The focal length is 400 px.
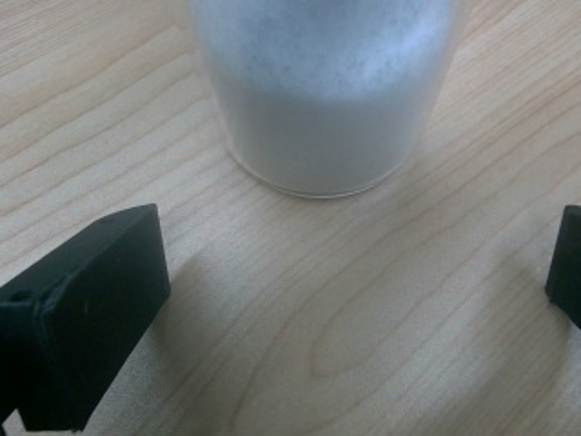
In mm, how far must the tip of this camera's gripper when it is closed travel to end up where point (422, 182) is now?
22

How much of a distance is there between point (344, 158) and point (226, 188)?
1.50 inches

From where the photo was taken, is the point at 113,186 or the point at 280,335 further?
the point at 113,186

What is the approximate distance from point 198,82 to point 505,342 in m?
0.119

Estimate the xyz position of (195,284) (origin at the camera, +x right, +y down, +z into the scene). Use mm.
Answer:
(-24, 17, 105)

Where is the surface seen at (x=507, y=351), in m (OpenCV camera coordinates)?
(0.053, 0.032, 0.091)

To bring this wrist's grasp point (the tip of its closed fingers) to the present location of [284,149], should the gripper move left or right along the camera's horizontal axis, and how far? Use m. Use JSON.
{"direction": "left", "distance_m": 0.021}

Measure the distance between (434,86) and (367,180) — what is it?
2.9 cm

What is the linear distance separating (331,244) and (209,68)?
0.052 metres

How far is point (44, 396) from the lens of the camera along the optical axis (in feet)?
0.193

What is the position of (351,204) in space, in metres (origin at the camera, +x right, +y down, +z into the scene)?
(0.017, -0.004, 0.110)

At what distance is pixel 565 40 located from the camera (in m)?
0.128

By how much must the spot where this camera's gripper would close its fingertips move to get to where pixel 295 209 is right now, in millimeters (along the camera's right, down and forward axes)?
(-18, -4, 0)

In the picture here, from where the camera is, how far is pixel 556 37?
129 mm

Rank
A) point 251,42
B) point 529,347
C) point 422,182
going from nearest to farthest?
point 251,42
point 529,347
point 422,182

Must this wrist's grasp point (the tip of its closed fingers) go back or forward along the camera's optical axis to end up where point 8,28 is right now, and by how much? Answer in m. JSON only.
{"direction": "forward", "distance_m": 0.039}

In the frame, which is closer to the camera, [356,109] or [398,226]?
[356,109]

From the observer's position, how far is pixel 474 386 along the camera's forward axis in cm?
8.8

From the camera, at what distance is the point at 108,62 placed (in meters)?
0.139

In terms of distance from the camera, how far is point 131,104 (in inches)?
5.15

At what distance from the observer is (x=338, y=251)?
10.5 centimetres

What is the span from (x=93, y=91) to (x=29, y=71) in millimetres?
25

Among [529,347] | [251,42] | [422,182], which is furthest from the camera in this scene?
[422,182]

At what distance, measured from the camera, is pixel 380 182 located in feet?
0.365

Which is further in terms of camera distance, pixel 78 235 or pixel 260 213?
pixel 260 213

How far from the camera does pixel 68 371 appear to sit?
0.196 feet
